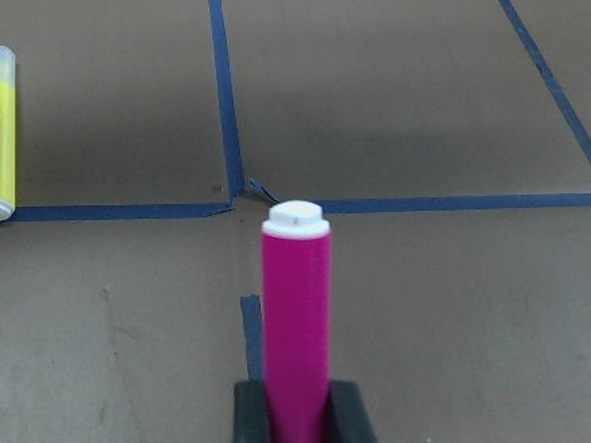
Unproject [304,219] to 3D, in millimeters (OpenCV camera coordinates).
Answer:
(2, 0, 140)

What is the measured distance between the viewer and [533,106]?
44.6 centimetres

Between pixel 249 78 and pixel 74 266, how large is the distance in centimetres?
18.0

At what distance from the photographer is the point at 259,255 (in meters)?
0.341

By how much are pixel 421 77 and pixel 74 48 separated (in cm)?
24.5

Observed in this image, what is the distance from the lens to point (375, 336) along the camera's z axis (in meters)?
0.324

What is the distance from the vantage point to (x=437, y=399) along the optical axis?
0.309m

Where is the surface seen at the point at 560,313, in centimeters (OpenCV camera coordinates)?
(14.3, 5.0, 34.8)

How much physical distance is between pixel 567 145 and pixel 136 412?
32.4cm

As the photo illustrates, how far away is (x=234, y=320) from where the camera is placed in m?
0.316

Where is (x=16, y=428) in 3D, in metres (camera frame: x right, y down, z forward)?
(-0.123, 0.091, 0.270)

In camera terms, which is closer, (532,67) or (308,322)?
(308,322)

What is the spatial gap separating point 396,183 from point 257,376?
0.152 metres

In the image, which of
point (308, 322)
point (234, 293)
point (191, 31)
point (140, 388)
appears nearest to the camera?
point (308, 322)

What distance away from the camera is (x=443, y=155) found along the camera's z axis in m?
0.406

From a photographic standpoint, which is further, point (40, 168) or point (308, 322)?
point (40, 168)

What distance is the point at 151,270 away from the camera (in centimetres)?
32.6

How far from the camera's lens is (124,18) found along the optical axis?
44.0 cm

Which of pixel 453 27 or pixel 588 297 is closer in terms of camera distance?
pixel 588 297

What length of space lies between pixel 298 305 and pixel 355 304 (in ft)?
0.640

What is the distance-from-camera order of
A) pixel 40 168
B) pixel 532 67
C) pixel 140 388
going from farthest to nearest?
pixel 532 67
pixel 40 168
pixel 140 388

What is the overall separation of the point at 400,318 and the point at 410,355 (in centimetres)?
2.0

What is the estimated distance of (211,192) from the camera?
1.183 ft
